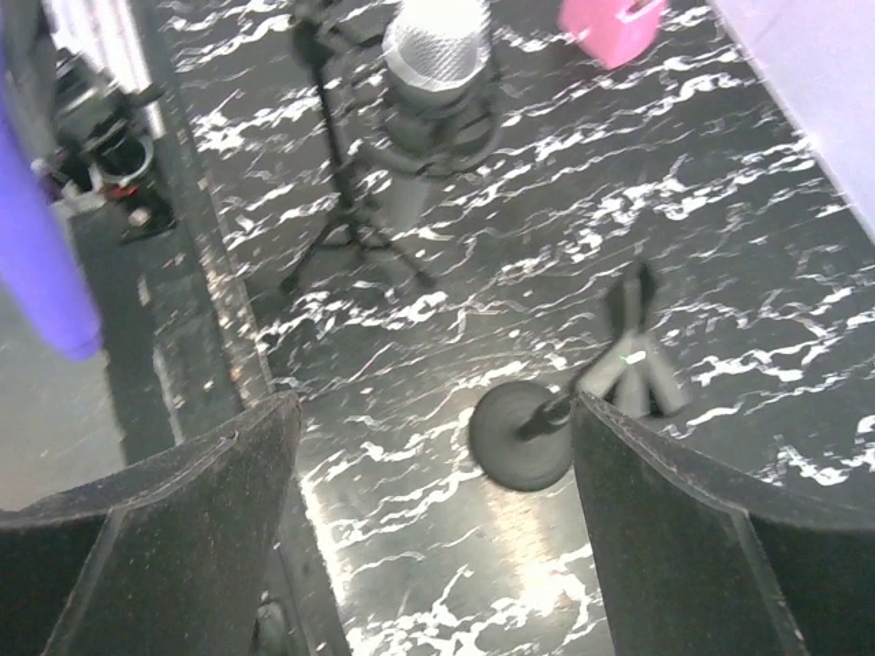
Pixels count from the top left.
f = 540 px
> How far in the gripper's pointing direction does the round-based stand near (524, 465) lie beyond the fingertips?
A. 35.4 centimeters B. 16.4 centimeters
B.
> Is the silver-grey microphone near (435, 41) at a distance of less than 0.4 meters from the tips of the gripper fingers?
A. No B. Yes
B.
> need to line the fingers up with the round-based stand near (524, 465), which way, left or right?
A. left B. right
B.
